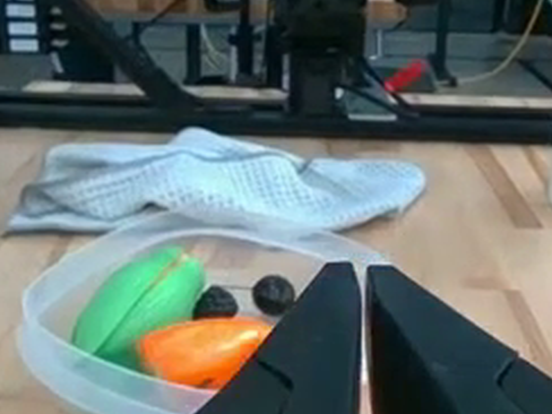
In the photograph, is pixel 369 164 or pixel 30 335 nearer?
pixel 30 335

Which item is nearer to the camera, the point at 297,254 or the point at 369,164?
the point at 297,254

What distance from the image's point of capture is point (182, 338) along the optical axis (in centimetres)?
35.1

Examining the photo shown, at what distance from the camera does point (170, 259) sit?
40.2 cm

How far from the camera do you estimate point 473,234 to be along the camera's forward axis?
1.815ft

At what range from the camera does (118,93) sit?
0.84 m

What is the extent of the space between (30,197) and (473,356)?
548mm

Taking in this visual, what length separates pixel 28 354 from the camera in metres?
0.34

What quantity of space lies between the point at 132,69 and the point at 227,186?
24.8 centimetres

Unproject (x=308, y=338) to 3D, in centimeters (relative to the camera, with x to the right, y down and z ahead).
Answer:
(0.4, 1.4, 8.1)

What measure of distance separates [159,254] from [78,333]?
0.06 m

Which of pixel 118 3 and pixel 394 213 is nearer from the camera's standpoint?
pixel 394 213

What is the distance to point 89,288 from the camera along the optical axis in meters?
0.41

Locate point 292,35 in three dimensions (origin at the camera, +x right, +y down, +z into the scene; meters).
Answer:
(0.017, -0.168, 0.713)

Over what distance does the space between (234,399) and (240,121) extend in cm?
70.2

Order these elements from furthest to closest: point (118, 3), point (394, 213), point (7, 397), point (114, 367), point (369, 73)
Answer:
point (118, 3) → point (369, 73) → point (394, 213) → point (7, 397) → point (114, 367)

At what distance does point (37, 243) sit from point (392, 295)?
0.48 m

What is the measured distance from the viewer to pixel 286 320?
0.09 meters

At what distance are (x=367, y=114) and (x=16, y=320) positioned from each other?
445mm

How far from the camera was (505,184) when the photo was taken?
648 millimetres

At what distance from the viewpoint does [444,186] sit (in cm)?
64.1

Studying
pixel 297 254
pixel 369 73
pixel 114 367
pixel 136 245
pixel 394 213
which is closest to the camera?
pixel 114 367

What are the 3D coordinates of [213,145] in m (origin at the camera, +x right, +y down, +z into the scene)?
(-0.055, -0.055, 0.658)
